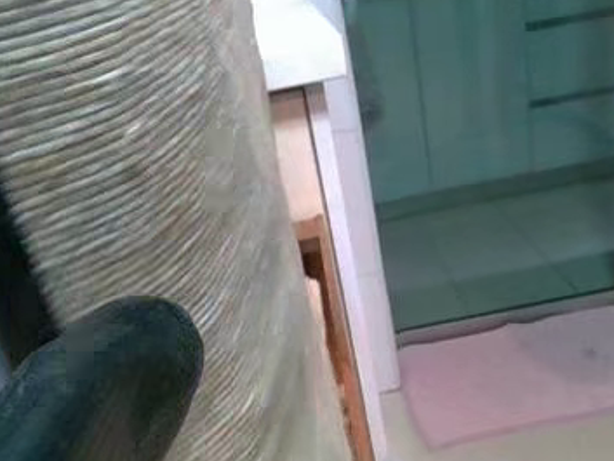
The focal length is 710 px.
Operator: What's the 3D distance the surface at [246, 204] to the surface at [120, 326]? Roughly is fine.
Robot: 2 in
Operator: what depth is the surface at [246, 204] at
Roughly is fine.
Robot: 5 in
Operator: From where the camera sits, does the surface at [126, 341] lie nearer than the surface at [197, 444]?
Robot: yes
